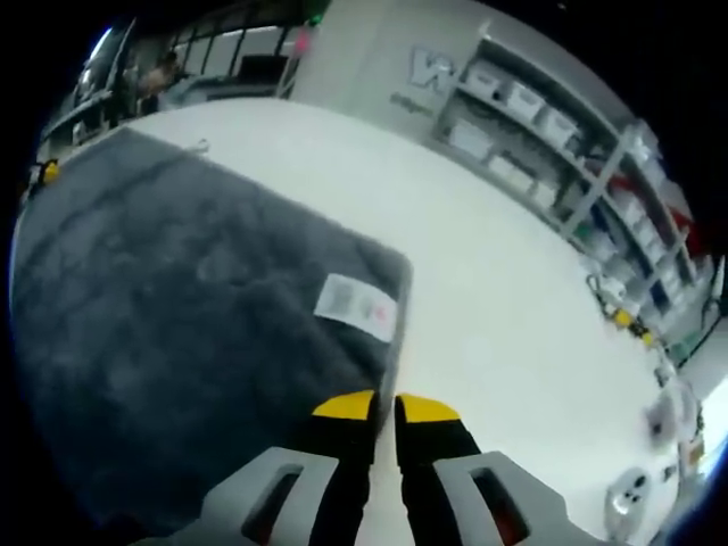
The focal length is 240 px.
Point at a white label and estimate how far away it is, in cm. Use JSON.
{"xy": [353, 302], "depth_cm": 15.2}
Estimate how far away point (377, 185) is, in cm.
32.7
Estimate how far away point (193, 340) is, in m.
0.097
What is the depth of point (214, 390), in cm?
8.8
